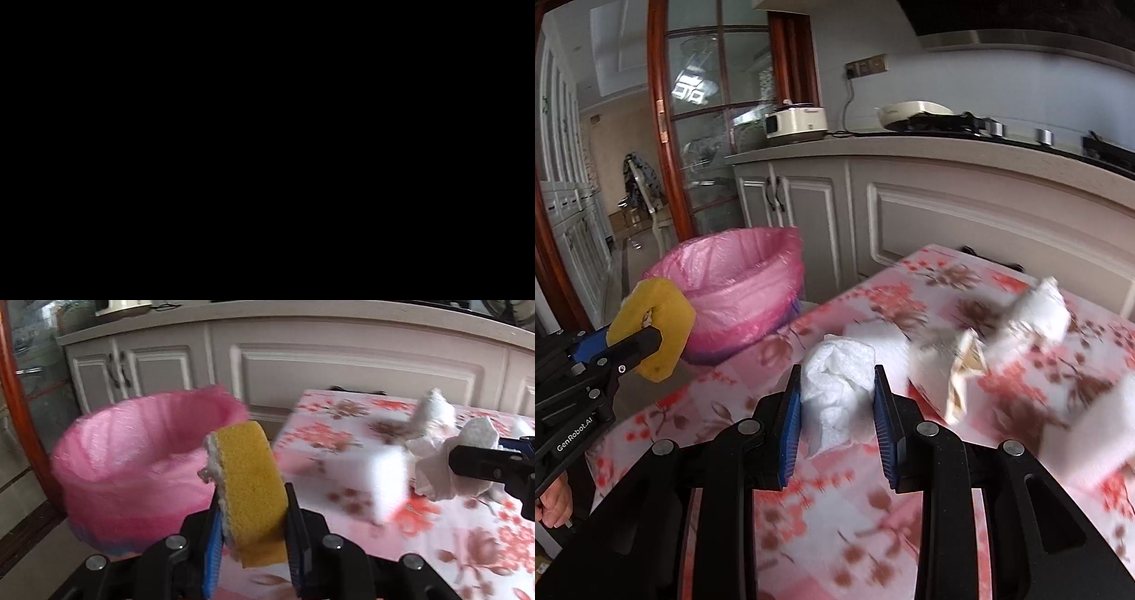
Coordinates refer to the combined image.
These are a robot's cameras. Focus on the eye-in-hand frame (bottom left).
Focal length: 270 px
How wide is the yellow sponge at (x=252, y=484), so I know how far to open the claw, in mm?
About 28 mm.
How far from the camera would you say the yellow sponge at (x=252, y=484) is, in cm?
The camera is 10.8 cm from the yellow sponge at (x=252, y=484).
